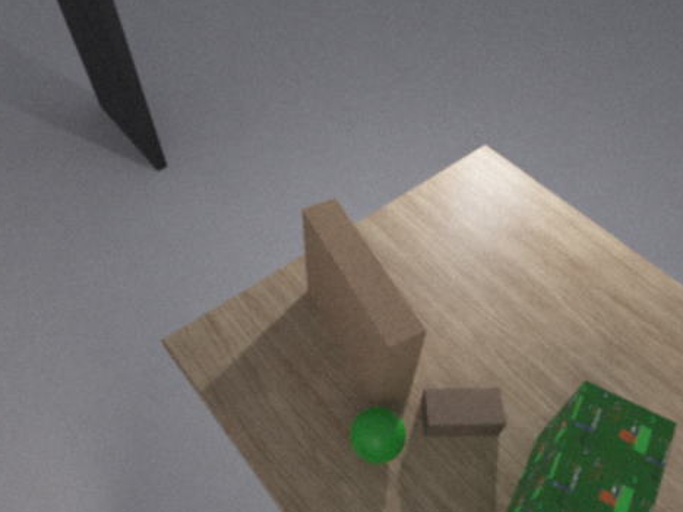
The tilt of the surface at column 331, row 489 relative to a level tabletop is 0°.
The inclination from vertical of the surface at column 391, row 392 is 0°.
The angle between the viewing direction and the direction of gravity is 39°.
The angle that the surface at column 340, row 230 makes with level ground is 0°.
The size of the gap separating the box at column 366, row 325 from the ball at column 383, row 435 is 0.9 centimeters.
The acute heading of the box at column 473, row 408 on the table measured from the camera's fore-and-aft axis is 88°.
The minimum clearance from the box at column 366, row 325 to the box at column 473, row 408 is 1.5 centimeters.
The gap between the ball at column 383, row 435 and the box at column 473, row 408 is 2.7 centimeters.
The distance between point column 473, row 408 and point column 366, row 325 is 17.1 centimeters.
